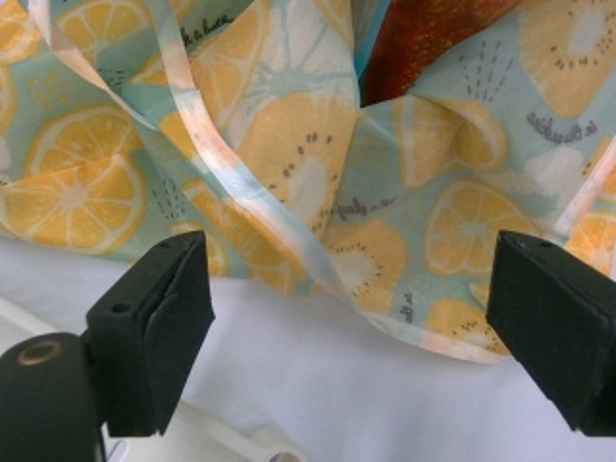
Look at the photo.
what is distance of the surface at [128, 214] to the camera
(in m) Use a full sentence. The depth of the surface at [128, 214] is 0.160 m.
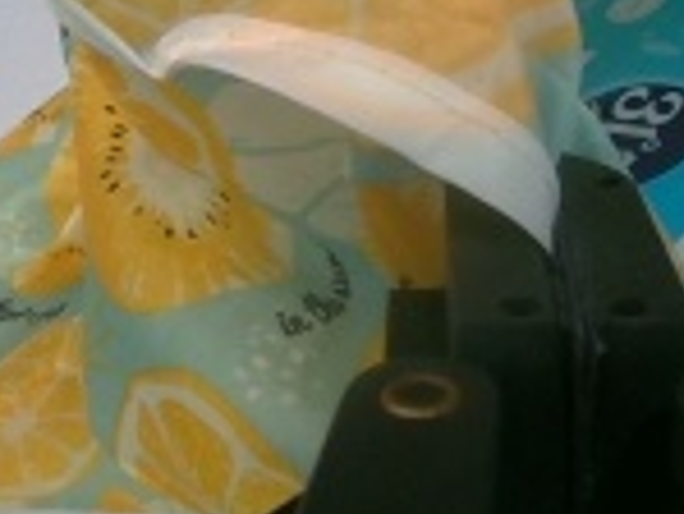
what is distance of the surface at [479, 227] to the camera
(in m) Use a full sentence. The depth of the surface at [479, 227] is 0.099 m.
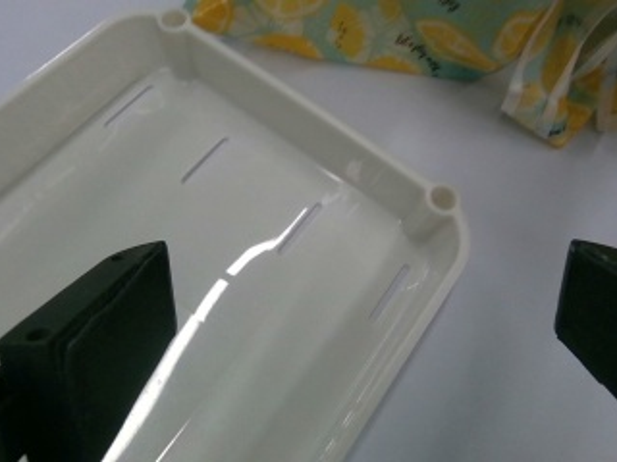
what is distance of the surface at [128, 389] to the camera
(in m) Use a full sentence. The depth of the surface at [128, 389] is 0.076 m.
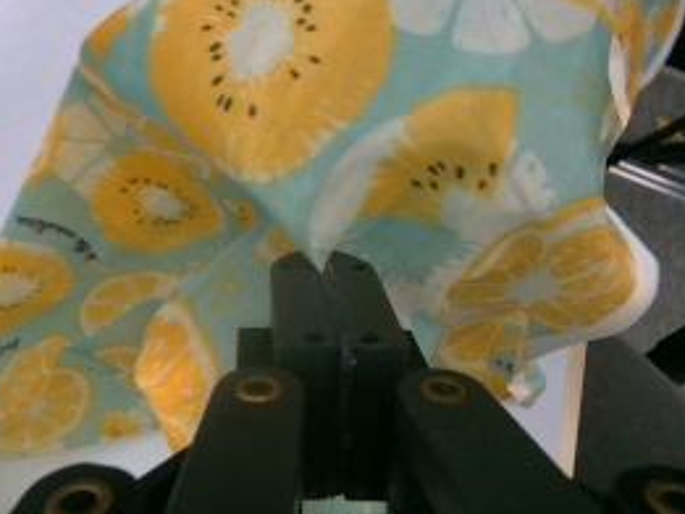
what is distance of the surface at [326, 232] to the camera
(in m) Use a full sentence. The depth of the surface at [326, 232] is 0.115 m.
